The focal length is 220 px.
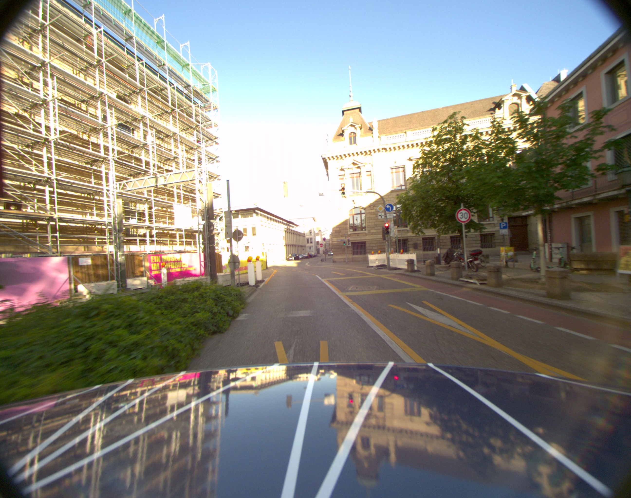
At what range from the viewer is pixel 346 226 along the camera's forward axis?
3069 cm

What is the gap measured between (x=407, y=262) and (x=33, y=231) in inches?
847

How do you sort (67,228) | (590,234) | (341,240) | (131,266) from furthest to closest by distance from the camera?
(341,240)
(67,228)
(590,234)
(131,266)

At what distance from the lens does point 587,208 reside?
504 inches

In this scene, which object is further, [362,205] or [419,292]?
[362,205]

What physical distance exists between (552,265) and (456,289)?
13366 millimetres

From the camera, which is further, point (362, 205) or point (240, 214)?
point (240, 214)

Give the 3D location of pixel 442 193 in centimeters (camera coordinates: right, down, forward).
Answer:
(757, -344, 1329)

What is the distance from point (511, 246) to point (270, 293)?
101ft

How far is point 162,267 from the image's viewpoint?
12236mm

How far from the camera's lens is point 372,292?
880 centimetres

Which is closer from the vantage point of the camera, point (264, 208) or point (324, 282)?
point (324, 282)

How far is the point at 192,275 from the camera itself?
14.8m

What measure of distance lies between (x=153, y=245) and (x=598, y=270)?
27206mm

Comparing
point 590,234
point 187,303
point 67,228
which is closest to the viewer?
point 187,303

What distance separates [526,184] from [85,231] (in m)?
22.7

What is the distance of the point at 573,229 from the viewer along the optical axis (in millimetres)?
13864

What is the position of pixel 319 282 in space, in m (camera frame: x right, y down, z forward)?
(0.13, 1.67, 12.02)

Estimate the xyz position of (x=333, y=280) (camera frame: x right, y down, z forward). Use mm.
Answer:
(982, 1642, 12641)

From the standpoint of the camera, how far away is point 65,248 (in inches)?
535

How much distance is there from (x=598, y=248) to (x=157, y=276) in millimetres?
24739

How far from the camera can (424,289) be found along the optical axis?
29.3ft

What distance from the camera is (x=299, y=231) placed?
73.7m
